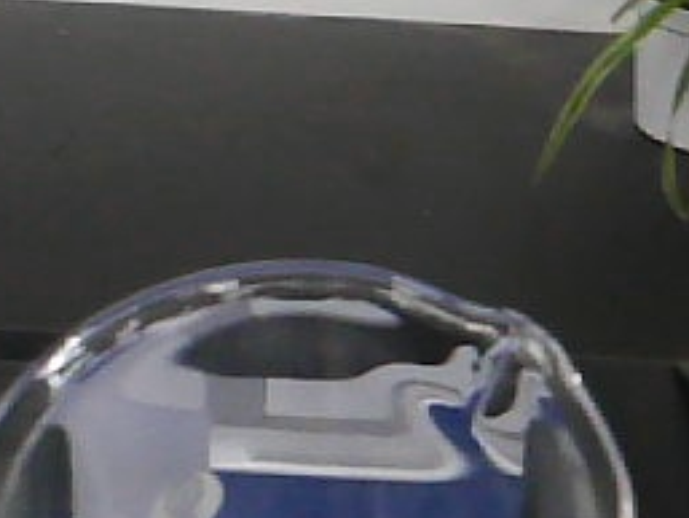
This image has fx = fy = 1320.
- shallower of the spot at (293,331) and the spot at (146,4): The spot at (293,331).
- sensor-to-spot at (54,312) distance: 80.0 centimeters.
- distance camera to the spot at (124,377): 12.0 centimeters.
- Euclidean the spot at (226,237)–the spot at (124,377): 79.8 centimeters.
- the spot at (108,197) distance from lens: 95.9 centimeters.
